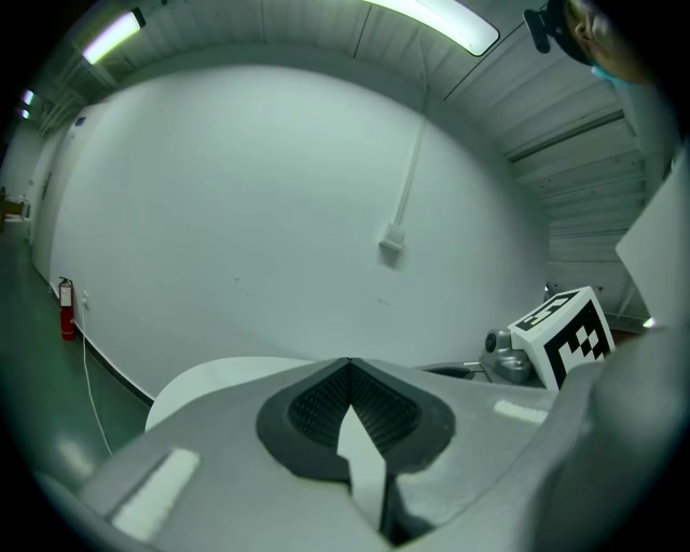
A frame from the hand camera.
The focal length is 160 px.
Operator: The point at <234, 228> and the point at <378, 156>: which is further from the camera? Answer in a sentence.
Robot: Depth comparison of the point at <234, 228> and the point at <378, 156>: the farther is the point at <378, 156>.
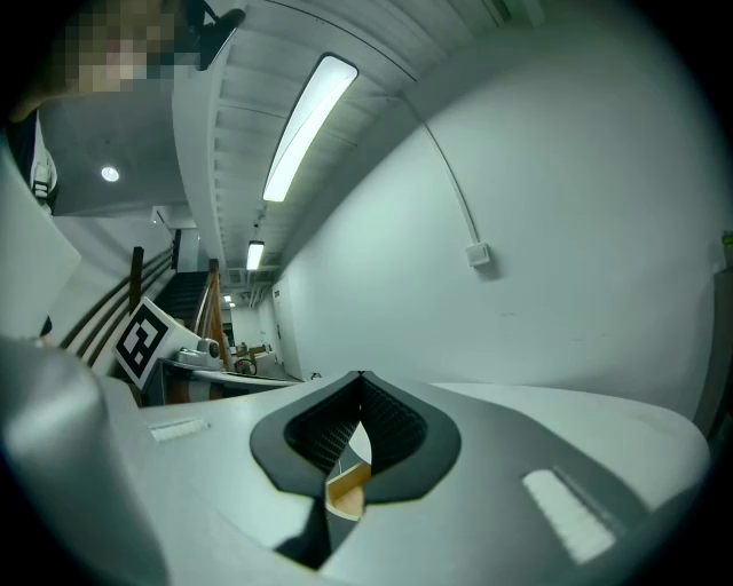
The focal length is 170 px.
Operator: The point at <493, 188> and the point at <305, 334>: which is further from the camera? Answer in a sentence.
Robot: Depth comparison of the point at <493, 188> and the point at <305, 334>: the farther is the point at <305, 334>.
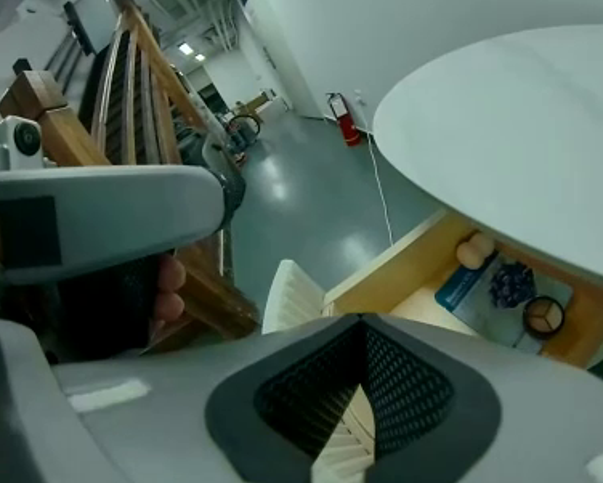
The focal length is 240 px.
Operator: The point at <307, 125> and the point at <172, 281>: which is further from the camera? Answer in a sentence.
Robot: Depth comparison of the point at <307, 125> and the point at <172, 281>: the farther is the point at <307, 125>.
